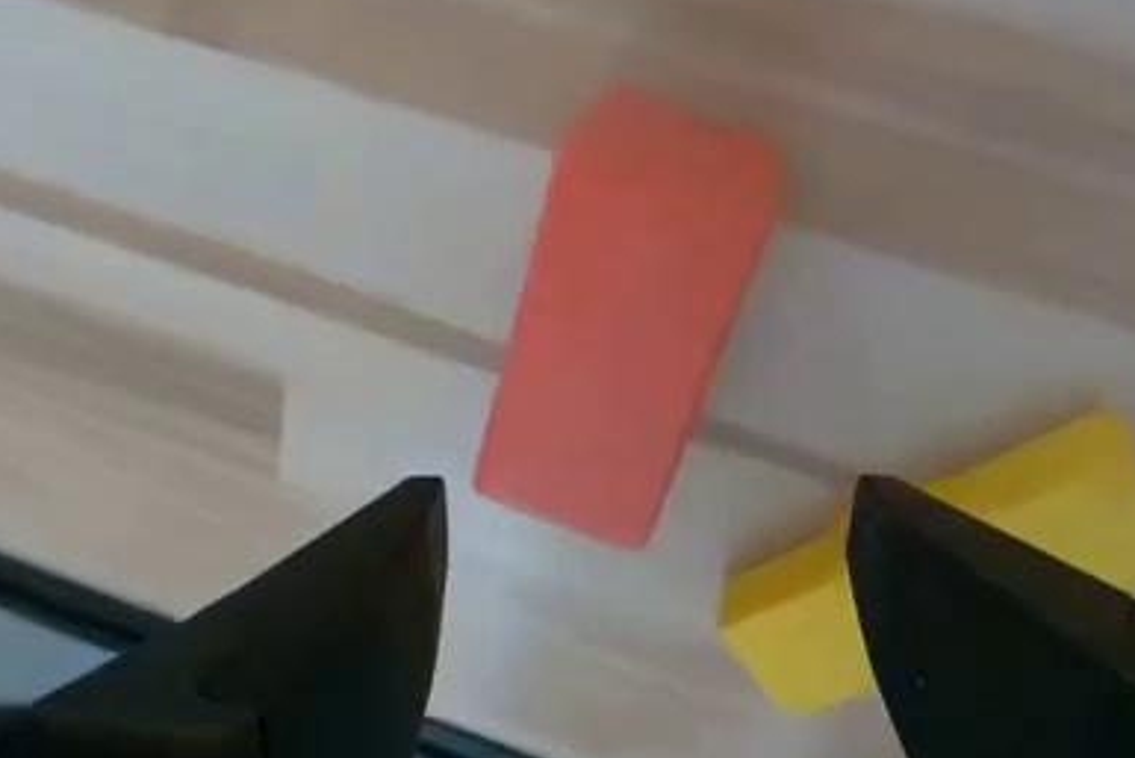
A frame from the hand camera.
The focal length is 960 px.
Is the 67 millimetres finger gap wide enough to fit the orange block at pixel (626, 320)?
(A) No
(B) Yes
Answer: B
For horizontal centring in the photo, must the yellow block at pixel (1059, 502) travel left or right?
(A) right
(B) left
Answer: B
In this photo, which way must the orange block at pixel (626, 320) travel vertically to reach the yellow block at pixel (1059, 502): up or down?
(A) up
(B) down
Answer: B
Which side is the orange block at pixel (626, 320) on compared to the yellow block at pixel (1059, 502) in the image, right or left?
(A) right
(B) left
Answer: B
